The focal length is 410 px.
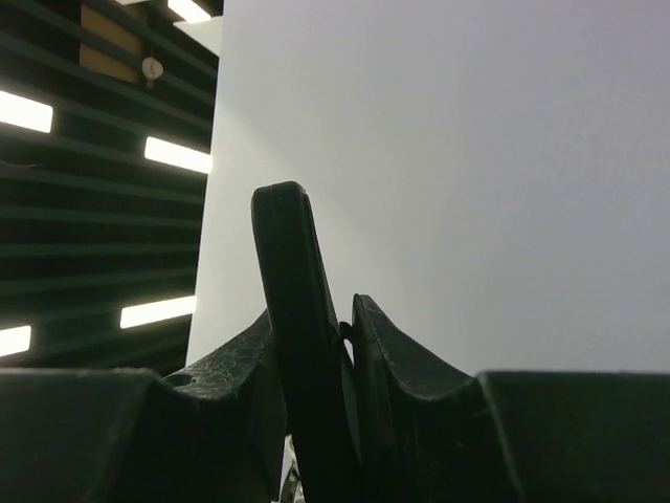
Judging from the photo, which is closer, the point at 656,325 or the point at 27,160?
the point at 656,325

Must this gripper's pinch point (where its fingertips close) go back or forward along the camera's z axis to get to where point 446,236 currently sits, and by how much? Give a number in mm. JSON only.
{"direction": "forward", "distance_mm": 537}

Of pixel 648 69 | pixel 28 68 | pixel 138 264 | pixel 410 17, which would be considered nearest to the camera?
pixel 648 69

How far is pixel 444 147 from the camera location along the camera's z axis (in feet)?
2.245

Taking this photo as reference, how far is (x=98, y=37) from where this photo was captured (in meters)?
2.000

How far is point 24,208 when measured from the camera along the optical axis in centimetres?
170.8

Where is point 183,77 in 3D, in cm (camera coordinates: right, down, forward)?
(-90.8, -105.3, 249.3)

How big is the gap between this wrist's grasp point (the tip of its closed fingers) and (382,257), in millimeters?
583

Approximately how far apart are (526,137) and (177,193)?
210.1 centimetres

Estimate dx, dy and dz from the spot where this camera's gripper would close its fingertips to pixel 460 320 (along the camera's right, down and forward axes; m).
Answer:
(0.214, 0.097, 0.533)

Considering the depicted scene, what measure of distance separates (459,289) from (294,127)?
421 millimetres

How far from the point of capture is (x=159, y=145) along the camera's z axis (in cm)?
226.5

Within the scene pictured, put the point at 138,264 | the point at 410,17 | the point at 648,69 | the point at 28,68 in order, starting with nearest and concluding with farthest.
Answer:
the point at 648,69
the point at 410,17
the point at 28,68
the point at 138,264

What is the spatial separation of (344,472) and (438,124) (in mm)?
672

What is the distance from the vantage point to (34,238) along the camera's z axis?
1.762m

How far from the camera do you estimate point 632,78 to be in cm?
58.8

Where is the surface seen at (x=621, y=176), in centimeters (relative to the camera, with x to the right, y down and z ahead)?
(42.2, -10.7, 59.6)

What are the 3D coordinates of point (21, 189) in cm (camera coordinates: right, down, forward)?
(-129.2, -25.3, 169.0)

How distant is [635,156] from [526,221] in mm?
172

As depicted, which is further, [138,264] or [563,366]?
[138,264]

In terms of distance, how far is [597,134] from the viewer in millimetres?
606

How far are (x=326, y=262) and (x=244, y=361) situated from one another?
2.227 feet

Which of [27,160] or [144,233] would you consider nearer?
[27,160]

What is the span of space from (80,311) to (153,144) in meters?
0.945

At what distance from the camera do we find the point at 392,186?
716 mm

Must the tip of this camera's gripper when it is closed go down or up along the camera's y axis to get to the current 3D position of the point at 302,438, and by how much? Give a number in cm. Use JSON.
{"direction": "down", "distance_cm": 2.5}

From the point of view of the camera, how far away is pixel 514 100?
0.644 meters
